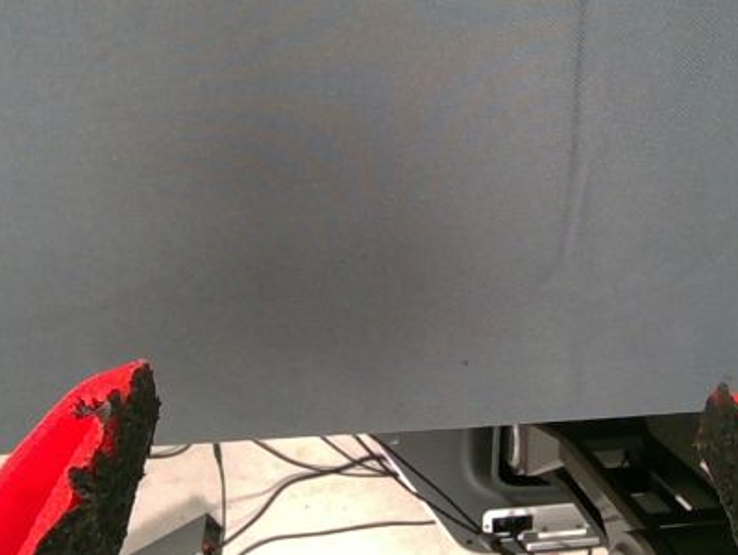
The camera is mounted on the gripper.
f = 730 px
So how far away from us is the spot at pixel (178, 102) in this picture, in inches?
~9.1 inches

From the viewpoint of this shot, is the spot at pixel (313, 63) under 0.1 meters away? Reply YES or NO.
NO

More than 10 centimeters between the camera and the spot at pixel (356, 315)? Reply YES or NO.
YES

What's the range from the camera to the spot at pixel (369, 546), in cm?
~149.5 centimeters

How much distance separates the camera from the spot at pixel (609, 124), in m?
~0.243 meters

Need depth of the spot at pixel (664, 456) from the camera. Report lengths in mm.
~861 millimeters

